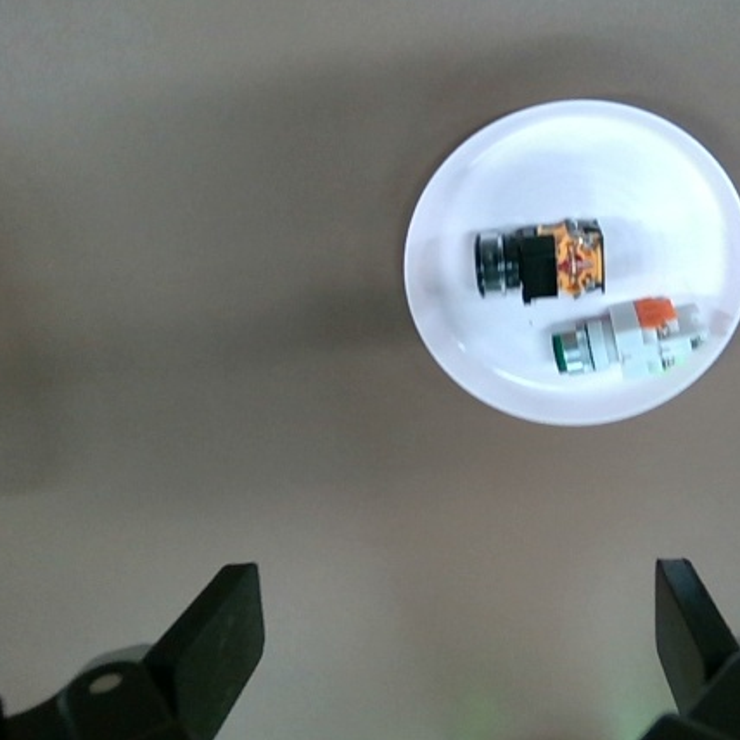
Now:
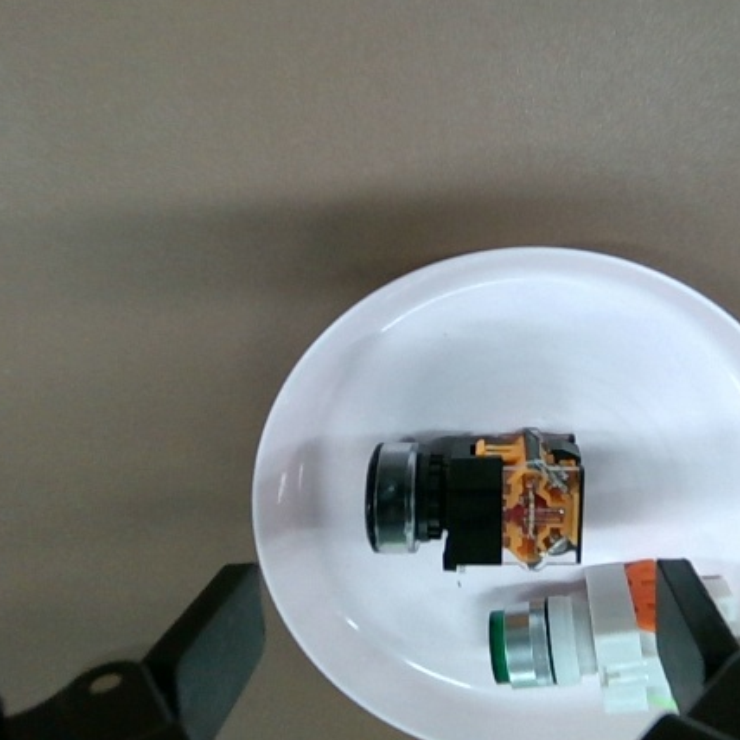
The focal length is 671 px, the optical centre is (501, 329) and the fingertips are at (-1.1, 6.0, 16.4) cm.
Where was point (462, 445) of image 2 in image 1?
[528, 230]
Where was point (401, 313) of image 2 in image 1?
[484, 151]
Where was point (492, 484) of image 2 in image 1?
[549, 251]
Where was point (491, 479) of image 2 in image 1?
[548, 249]
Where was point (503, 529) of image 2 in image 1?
[557, 276]
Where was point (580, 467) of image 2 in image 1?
[600, 235]
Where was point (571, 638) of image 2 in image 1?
[602, 342]
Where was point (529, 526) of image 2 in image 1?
[573, 273]
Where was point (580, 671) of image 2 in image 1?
[608, 360]
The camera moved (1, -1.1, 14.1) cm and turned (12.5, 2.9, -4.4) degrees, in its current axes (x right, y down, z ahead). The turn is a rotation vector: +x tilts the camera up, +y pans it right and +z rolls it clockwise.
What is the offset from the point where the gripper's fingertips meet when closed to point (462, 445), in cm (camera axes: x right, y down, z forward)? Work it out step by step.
Same point in image 1: (528, 230)
Lens distortion: small
Without the rotation = (528, 230) rotated by (-12.5, -2.9, 4.4) degrees = (496, 378)
Disparity in y = 378 − 445 = -67 px
Pixels from centre = 378 − 329 = 49 px
Depth = (focal length × move down − pixels from centre × move ahead) / disparity = (671 × (-1.1) − 49 × 14.1) / (-67) = (-738.1 − 690.9) / (-67) = -1429 / (-67) = 21.3 cm
Right of the camera = (x − centre x) × depth / focal length = (462 − 501) × 21.3 / 671 = -1.2 cm
Down from the camera = (y − centre y) × depth / focal length = (445 − 329) × 21.3 / 671 = 3.7 cm
Offset = (right, down, depth) − fingertips = (-1.2, 3.7, 21.3) − (-1.1, 6.0, 16.4) = (-0.1, -2.3, 4.9) cm
Is that point where the fingertips would close? no
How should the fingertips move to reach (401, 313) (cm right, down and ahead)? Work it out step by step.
Same point in image 1: (484, 151)
Lens distortion: small
Without the rotation = (484, 151) rotated by (-12.5, -2.9, 4.4) degrees = (459, 299)
Disparity in x = 459 − 401 = 58 px
Pixels from centre = 459 − 501 = -42 px
Depth = (focal length × move right − pixels from centre × move ahead) / disparity = (671 × 1 − (-42) × 14.1) / 58 = (671 − (-592.2)) / 58 = 1263.2 / 58 = 21.8 cm
Right of the camera = (x − centre x) × depth / focal length = (401 − 501) × 21.8 / 671 = -3.2 cm
Down from the camera = (y − centre y) × depth / focal length = (313 − 329) × 21.8 / 671 = -0.5 cm
Offset = (right, down, depth) − fingertips = (-3.2, -0.5, 21.8) − (-1.1, 6.0, 16.4) = (-2.1, -6.5, 5.4) cm
Is that point where the fingertips would close? no
